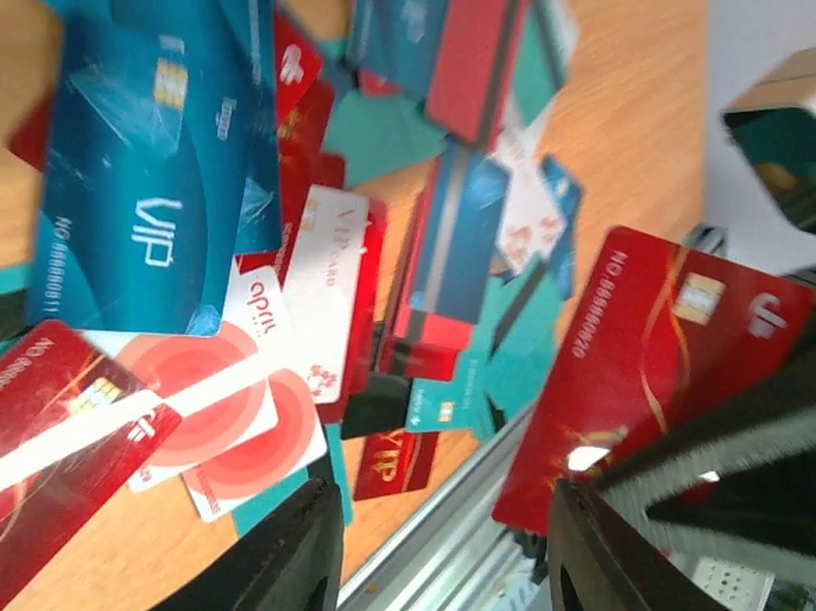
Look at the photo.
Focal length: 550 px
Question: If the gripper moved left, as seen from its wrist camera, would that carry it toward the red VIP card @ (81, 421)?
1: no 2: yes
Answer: 2

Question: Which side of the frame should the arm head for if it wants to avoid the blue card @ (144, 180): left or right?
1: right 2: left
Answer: 1

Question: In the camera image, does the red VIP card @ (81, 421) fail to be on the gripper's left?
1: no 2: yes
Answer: 1

